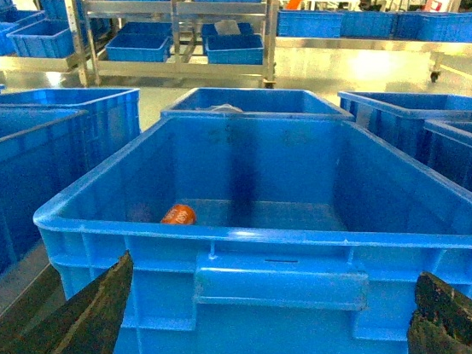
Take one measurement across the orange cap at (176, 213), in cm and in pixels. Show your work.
Actual size ≈ 4.3 cm
Endpoints: (167, 213), (195, 214)
Size in pixels = √((195 - 167)² + (214 - 213)²) = 28 px
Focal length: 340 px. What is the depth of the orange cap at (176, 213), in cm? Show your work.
Distance = focal length · actual size / size in pixels = 340 · 4.3 / 28 = 52.2 cm
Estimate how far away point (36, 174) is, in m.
0.479
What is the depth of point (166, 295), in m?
0.220
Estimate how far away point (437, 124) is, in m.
0.549
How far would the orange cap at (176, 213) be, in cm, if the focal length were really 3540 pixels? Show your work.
Distance = focal length · actual size / size in pixels = 3540 · 4.3 / 28 = 543.6 cm
